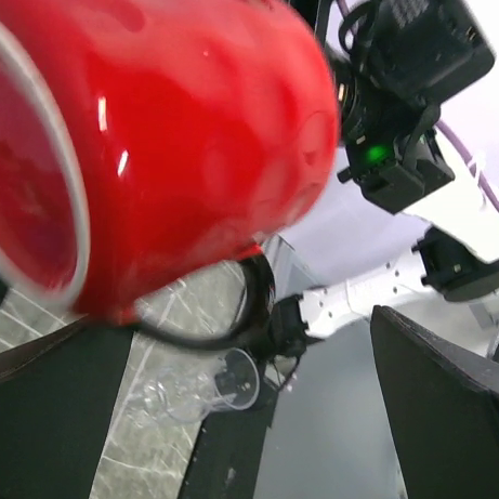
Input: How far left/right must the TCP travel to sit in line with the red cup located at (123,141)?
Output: I need to move sideways to line up with the red cup located at (123,141), and the move is 2.1 cm to the left.
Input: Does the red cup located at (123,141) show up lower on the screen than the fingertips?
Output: No.
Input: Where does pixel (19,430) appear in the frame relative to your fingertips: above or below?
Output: In the frame, pixel (19,430) is below the fingertips.
